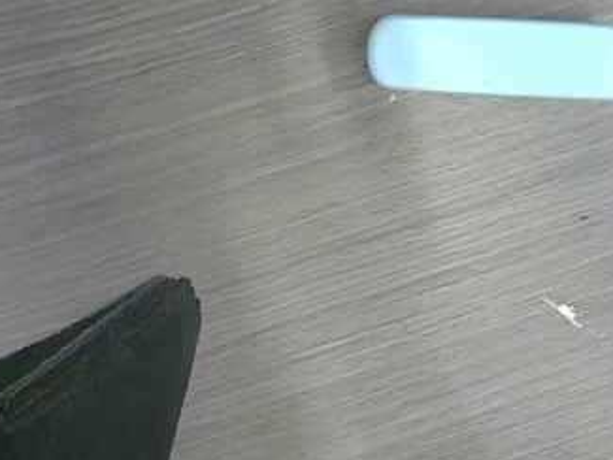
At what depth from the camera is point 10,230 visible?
1.091 ft

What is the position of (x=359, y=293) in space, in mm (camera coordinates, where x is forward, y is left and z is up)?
(331, -24, -28)

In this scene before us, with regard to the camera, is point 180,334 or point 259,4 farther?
point 259,4

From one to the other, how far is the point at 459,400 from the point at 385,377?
0.036 meters

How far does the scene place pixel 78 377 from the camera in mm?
104

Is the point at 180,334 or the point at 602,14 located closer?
the point at 180,334

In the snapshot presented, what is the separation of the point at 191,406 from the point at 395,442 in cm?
9.4

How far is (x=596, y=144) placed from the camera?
1.016 feet

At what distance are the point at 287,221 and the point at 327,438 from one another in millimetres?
104

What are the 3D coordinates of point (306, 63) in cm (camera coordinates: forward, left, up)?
(30.9, 0.0, 6.9)

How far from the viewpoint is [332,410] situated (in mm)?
345

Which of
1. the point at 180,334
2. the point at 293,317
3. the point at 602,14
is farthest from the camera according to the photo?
the point at 293,317

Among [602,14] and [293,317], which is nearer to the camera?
[602,14]

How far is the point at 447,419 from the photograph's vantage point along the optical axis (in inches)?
13.54

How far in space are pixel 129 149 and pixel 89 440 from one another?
0.227 metres

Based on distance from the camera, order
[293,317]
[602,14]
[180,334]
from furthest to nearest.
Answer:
[293,317], [602,14], [180,334]

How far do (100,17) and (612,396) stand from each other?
0.282 metres

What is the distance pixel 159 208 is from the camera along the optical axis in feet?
1.072

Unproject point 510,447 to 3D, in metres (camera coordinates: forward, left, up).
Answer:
(0.346, -0.097, -0.104)

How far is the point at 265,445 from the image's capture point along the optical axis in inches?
13.82

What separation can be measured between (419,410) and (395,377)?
0.066ft

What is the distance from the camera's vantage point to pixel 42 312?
1.117 feet

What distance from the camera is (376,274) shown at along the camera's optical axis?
329 mm
